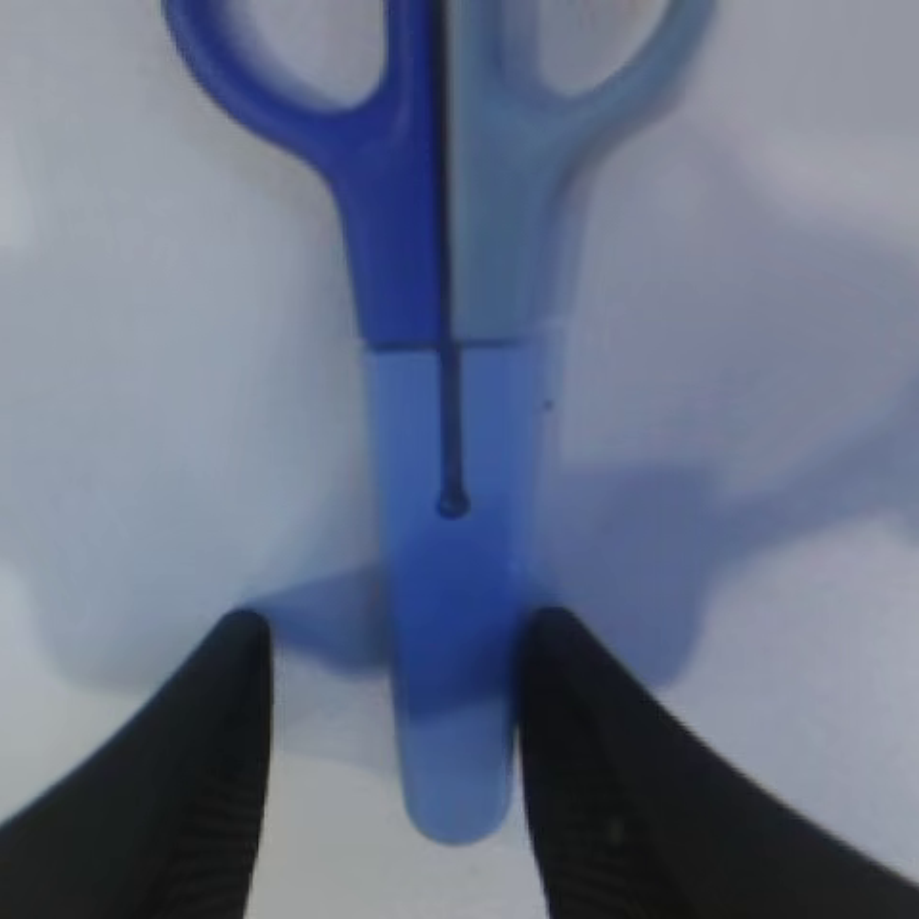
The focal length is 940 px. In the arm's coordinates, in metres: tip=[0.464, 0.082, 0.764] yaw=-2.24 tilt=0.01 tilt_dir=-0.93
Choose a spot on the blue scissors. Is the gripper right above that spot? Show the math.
Blue scissors: pixel (445, 167)
Spot straight below the gripper: (398, 676)
Offset right in the picture ≈ 0.004 m
Offset up in the picture ≈ 0.063 m
Picture right, in the arm's axes = (cos(yaw), sin(yaw)) = (cos(-2.24), sin(-2.24)) = (-0.620, -0.784)
Picture up, in the arm's axes = (-sin(yaw), cos(yaw)) = (0.784, -0.620)
Move = offset right × picture right + offset up × picture up = 0.004 × (-0.620, -0.784) + 0.063 × (0.784, -0.620) = (0.047, -0.042) m
Target = tip + move = (0.464, 0.082) + (0.047, -0.042) = (0.511, 0.040) m
Length of the move = √(0.047² + (-0.042)²) = 0.063 m
Lined up (within 0.02 m)? 0.063 ≥ 0.02, so no
